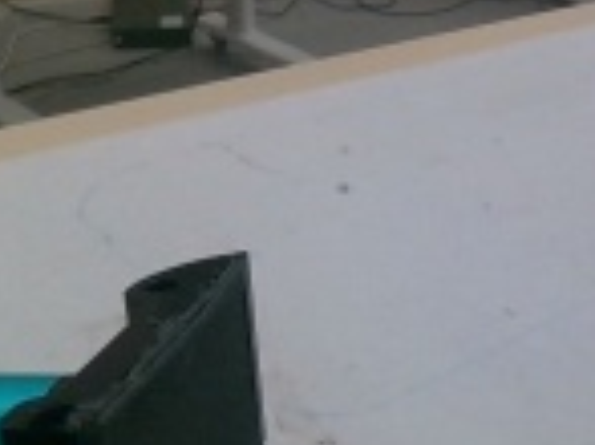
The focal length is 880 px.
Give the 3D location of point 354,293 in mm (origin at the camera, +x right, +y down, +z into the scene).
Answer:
(20, 25, 309)

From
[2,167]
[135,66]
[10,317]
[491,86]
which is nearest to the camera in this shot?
[10,317]

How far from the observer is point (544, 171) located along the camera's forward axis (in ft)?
1.27

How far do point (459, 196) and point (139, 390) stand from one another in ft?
0.99

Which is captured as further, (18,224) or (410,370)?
(18,224)

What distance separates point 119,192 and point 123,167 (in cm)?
2.1

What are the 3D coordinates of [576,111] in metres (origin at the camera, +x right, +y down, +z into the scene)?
(0.145, -0.059, 0.446)

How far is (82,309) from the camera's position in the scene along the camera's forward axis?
305 millimetres

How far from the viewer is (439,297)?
30.5cm

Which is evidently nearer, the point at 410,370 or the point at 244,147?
the point at 410,370

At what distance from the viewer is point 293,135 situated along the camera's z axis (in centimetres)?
41.9

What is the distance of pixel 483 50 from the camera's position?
523mm

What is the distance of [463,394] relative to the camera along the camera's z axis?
26.1 cm

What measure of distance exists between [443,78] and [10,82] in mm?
1671

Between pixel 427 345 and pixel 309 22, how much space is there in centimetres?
216.2

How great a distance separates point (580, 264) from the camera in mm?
320

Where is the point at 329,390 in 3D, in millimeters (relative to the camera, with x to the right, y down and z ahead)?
(10, 51, 266)

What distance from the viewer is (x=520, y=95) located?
463 mm

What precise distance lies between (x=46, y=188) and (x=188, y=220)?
6.2 cm

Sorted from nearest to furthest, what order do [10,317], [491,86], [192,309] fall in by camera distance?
[192,309] → [10,317] → [491,86]

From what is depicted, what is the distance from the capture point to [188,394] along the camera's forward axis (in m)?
0.09

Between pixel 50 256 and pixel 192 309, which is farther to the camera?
pixel 50 256

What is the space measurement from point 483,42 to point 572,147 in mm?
146
